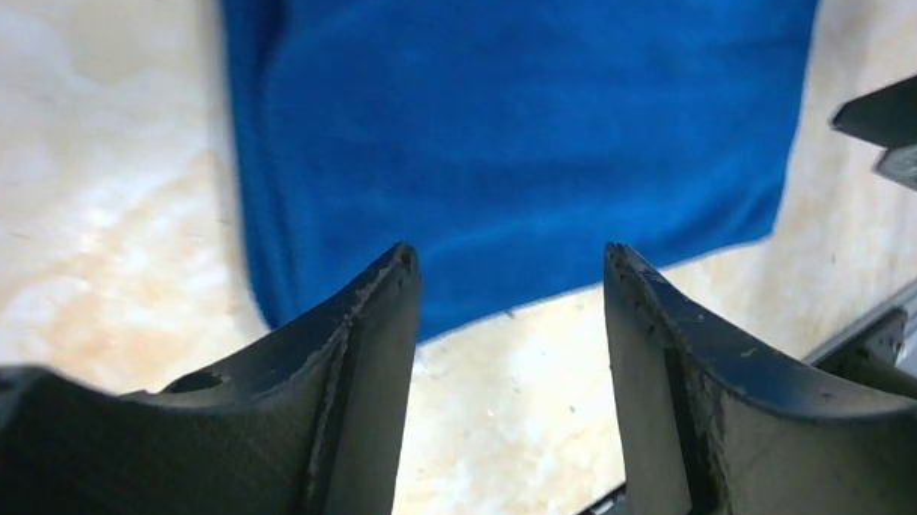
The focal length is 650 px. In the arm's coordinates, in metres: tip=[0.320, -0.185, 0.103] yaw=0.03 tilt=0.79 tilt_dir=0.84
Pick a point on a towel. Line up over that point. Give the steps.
Towel: at (515, 88)
Spot straight below the gripper: (361, 163)
Error right in the picture ~ 0.065 m
Error up in the picture ~ 0.018 m
Picture right, in the arm's axes = (cos(yaw), sin(yaw)) = (cos(0.03), sin(0.03)) = (1.000, 0.030)
Picture up, in the arm's axes = (-sin(yaw), cos(yaw)) = (-0.030, 1.000)
Move = error right * picture right + error up * picture up = 0.065 * (1.000, 0.030) + 0.018 * (-0.030, 1.000) = (0.064, 0.020) m
Goal = tip + move = (0.320, -0.185) + (0.064, 0.020) = (0.384, -0.165) m
Length of the move = sqrt(0.064**2 + 0.020**2) = 0.067 m
Lined up before the move (within 0.02 m)? 0.067 >= 0.02, so no
